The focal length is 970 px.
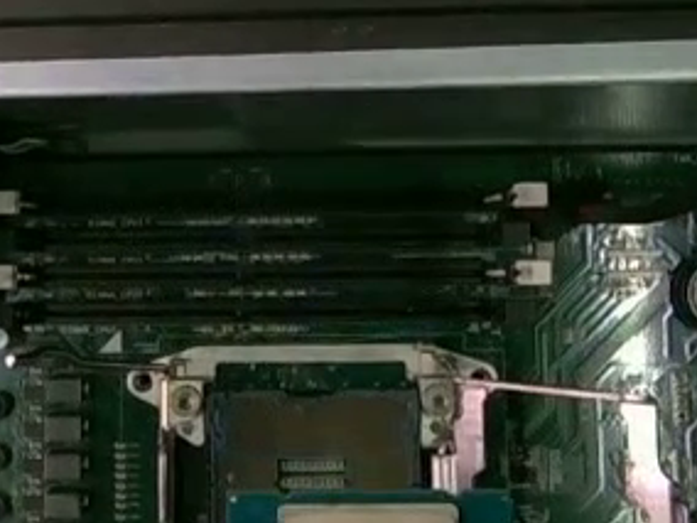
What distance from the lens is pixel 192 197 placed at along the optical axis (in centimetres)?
27.6

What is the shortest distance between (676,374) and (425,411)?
71 mm

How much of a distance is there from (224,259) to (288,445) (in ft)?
0.18

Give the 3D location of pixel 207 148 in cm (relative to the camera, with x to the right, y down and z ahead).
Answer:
(-4.1, -3.2, 27.5)

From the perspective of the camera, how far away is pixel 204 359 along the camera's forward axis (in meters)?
0.28

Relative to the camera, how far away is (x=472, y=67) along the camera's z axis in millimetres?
131

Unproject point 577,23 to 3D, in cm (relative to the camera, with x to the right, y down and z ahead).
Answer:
(3.1, -3.2, 13.1)

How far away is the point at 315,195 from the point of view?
0.28m

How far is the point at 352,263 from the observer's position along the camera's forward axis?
277 mm

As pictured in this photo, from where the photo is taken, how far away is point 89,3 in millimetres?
128

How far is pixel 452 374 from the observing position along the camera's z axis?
0.28 meters

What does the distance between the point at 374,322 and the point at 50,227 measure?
96mm

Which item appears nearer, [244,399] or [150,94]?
[150,94]

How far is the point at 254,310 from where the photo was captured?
10.87 inches

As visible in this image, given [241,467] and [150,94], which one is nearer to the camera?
[150,94]

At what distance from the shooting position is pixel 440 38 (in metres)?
0.13

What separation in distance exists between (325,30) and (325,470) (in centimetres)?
17.2

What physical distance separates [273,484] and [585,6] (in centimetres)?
18.1

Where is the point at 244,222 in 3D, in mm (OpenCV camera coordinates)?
(-30, -11, 276)
